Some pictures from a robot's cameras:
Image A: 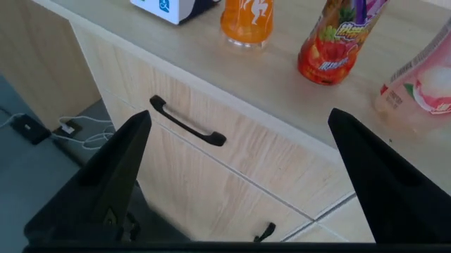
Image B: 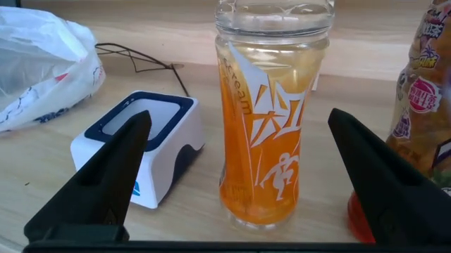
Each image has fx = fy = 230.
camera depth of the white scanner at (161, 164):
203mm
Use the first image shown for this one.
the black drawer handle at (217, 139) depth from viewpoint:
311mm
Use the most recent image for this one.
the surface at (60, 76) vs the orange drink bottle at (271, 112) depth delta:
243mm
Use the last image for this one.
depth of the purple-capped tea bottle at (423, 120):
126mm
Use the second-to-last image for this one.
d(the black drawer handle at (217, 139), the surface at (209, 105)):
54mm
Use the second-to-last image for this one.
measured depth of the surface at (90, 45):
345mm
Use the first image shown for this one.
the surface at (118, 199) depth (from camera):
82mm
